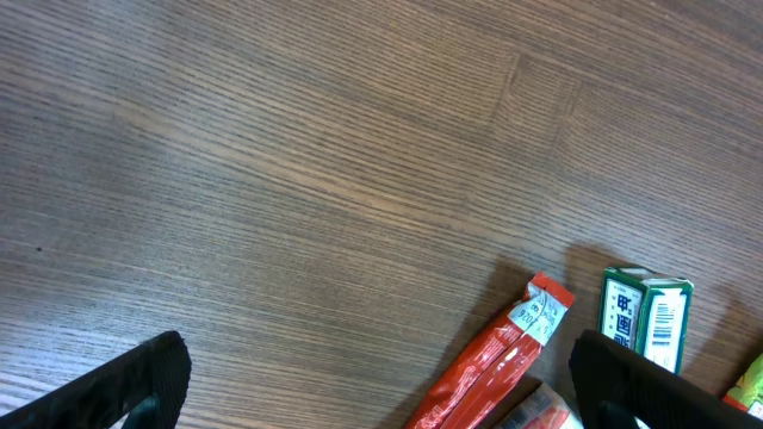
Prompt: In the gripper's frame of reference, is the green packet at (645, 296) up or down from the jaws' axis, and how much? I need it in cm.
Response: 4.5cm down

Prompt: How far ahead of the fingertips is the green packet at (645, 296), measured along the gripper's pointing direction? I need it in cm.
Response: about 7.9cm

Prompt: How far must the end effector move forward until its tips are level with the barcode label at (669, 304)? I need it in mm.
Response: about 78mm

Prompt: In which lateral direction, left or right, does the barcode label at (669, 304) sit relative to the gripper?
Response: right

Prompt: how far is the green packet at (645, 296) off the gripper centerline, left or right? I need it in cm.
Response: 12.8cm to the right

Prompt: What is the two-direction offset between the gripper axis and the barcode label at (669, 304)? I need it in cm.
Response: 14.0cm to the right, 4.8cm down

